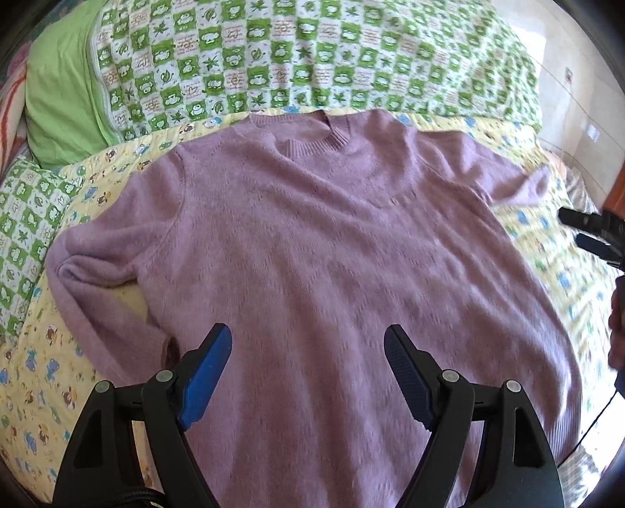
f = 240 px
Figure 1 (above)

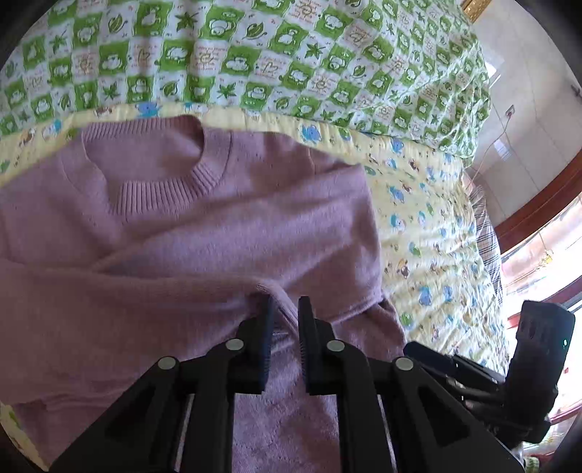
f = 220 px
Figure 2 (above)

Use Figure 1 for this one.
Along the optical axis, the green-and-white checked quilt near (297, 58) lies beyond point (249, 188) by 4.6 cm.
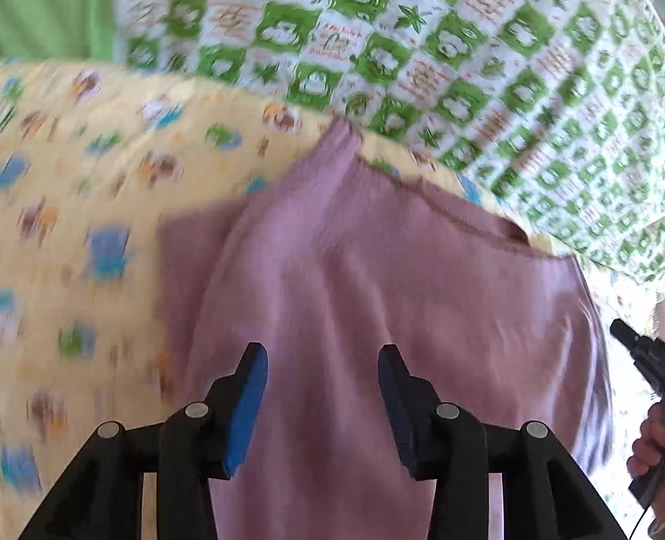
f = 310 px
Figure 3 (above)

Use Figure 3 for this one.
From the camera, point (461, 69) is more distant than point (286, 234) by 3.3 cm.
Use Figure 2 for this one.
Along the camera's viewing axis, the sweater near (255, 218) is 20.0 cm out.
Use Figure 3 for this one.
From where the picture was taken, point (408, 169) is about 28.3 cm away.
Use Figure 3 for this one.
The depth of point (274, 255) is 17.6 cm.
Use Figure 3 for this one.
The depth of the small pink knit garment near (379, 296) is 20.0 cm.
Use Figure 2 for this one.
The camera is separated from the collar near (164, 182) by 20.0 cm.
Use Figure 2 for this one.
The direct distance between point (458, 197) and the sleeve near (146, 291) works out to 74.0 cm.
